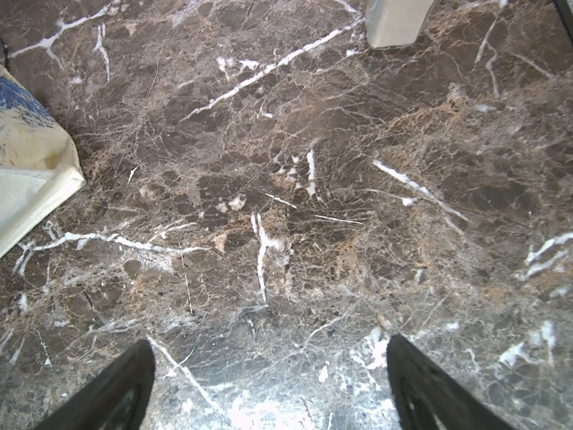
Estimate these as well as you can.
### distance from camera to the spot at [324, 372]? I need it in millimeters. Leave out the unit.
191

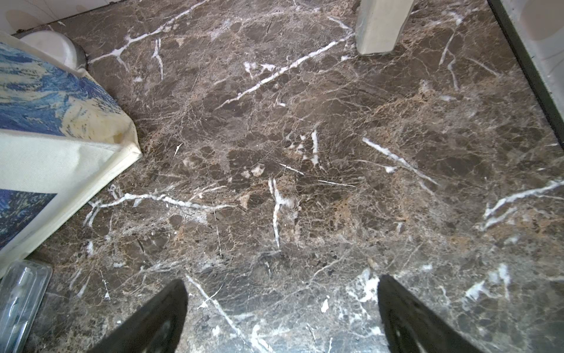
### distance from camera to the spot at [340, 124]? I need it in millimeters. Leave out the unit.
229

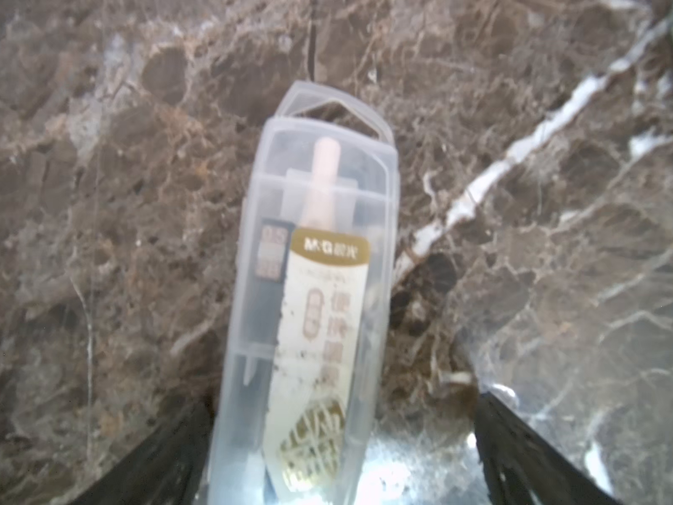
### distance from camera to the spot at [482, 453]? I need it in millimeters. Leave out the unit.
91

